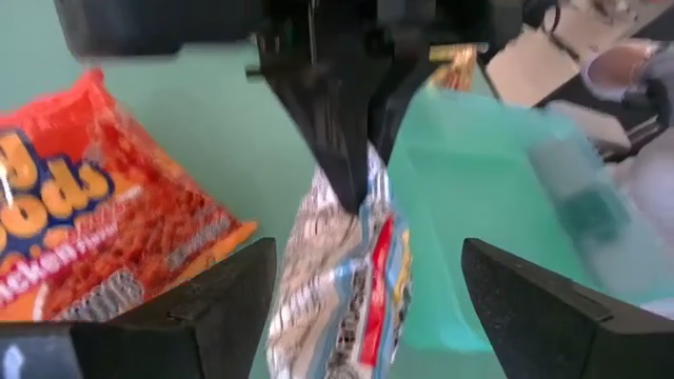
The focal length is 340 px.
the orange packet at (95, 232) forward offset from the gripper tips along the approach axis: 0.030 m.
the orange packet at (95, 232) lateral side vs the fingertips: Left.
